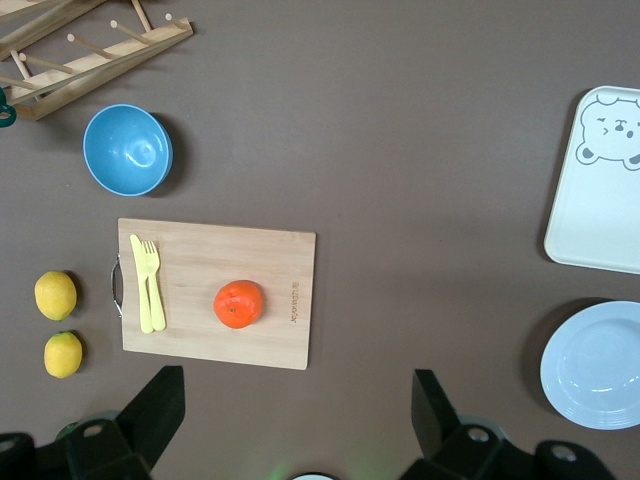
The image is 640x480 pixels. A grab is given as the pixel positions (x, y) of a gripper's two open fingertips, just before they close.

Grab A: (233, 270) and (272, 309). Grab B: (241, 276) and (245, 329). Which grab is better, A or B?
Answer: B

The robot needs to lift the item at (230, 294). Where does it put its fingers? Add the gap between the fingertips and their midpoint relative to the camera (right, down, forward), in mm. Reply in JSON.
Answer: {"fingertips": [[218, 284], [261, 320]], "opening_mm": 90, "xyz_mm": [-133, 93, 622]}

